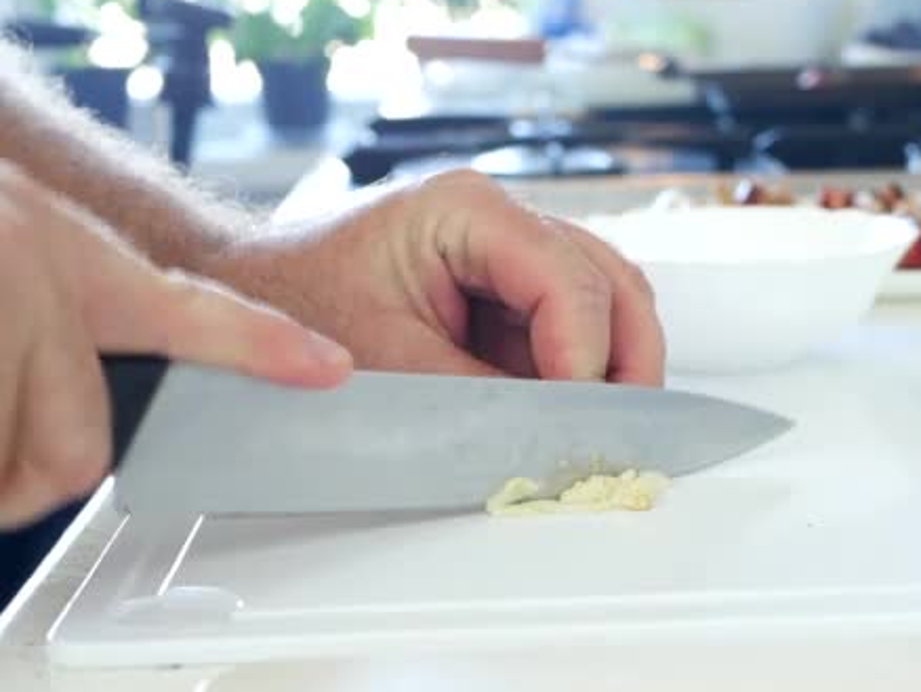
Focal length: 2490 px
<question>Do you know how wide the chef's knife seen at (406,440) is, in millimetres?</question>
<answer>44 mm.</answer>
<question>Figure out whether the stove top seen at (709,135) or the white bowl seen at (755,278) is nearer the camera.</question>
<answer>The white bowl.</answer>
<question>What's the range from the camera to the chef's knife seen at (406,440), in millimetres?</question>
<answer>827 mm.</answer>
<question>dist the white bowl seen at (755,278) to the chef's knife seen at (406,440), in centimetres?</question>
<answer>22.1 cm.</answer>
